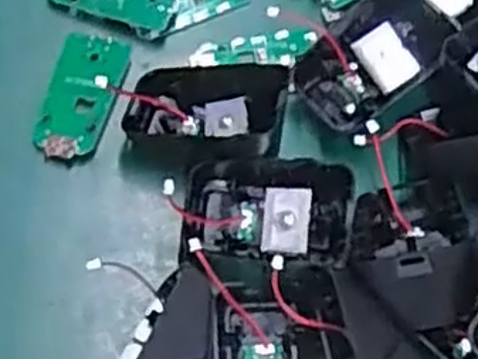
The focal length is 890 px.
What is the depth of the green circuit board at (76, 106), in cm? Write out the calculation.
Opposite edges: (103, 37), (56, 163)
Real span ≈ 6.1 cm
Apparent span = sqrt((103 - 56)^2 + (163 - 37)^2) = 134 px
Distance = focal length * real span / apparent span = 890 * 6.1 / 134 = 40.5 cm
